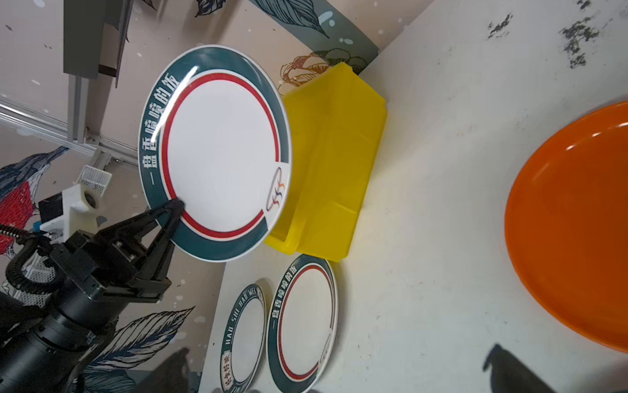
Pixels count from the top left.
> 10 cm: is the spot at pixel (574, 331) farther than that from the camera? Write 1 for yes and 0 for no.
1
> how far away is the spot at pixel (353, 270) from the spot at pixel (489, 300)
18.0 cm
> Camera-to-spot at pixel (468, 134) range?
30.5 cm
> Compute the depth of the spot at pixel (207, 103) in camera coordinates.
31.4 cm
> I need the actual distance from the spot at pixel (258, 367) to the spot at pixel (468, 134), not the on-screen one.
46.4 cm
> Which of the spot at pixel (489, 300) or the spot at pixel (353, 270) is the shorter distance from the camera?
The spot at pixel (489, 300)
> How far is the spot at pixel (258, 367) from me, looking through this camera?
51.2 cm
> Camera-to-spot at pixel (392, 201) range?
37.0 cm
